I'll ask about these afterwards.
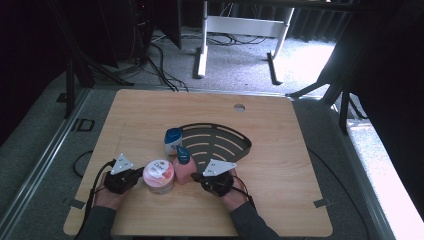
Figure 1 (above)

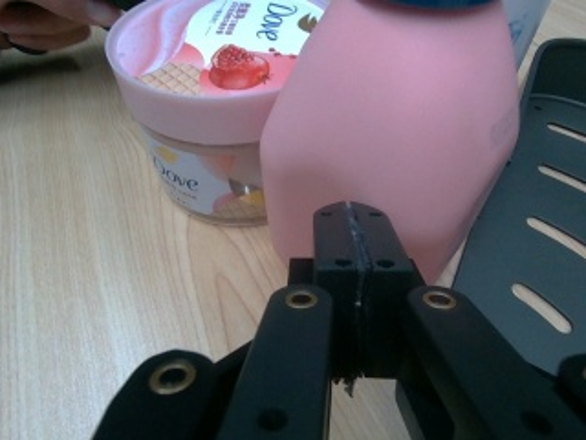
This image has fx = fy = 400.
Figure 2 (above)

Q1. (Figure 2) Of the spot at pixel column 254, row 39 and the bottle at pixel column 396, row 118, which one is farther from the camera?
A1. The spot at pixel column 254, row 39

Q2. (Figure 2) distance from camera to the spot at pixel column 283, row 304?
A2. 71 mm

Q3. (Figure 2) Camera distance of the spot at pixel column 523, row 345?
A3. 148 mm

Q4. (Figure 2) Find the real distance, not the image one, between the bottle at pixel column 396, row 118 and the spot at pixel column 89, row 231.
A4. 156 mm

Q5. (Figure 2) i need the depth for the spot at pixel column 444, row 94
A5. 86 mm

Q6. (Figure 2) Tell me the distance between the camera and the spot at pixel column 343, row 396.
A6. 136 mm

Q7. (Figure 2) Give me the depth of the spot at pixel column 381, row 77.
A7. 88 mm

